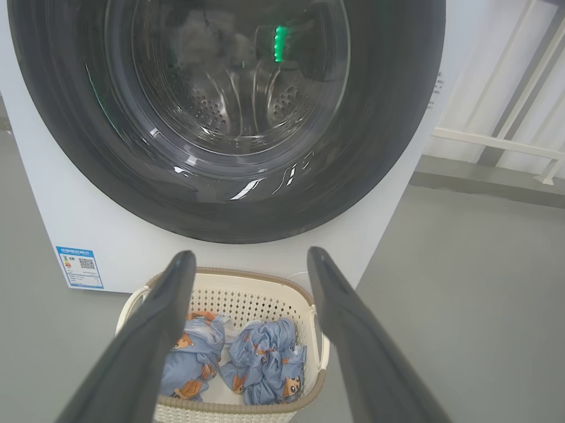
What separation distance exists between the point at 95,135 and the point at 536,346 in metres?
1.010

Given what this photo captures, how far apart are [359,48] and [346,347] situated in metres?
0.363

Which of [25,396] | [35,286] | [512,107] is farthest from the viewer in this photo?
[512,107]

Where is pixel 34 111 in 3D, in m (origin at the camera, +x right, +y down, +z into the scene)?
(-0.335, -0.137, 0.363)

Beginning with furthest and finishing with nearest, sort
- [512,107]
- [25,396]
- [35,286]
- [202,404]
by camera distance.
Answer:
[512,107]
[35,286]
[25,396]
[202,404]

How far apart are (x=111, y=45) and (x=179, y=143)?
14.8cm

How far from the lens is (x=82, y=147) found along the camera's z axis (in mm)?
367

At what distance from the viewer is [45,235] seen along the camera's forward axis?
26.72 inches

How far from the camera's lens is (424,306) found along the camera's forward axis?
73.9 cm

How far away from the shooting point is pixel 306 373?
450 millimetres

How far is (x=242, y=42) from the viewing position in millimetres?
386

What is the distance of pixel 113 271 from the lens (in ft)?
1.736

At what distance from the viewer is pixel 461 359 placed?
62.6 centimetres

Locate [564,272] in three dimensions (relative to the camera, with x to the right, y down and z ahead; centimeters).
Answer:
(95.1, 20.5, 99.7)

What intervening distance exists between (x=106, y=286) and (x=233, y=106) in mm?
437

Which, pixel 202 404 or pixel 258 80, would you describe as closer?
pixel 202 404

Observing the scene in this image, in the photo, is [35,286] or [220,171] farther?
[35,286]

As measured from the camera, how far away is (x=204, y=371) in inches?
17.51

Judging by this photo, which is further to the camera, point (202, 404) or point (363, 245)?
point (363, 245)

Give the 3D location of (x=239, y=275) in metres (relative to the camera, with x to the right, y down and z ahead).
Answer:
(-0.080, 0.121, 0.529)

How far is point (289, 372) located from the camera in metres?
0.446

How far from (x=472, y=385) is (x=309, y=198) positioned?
0.523m

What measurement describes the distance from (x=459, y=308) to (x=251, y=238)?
0.625 metres
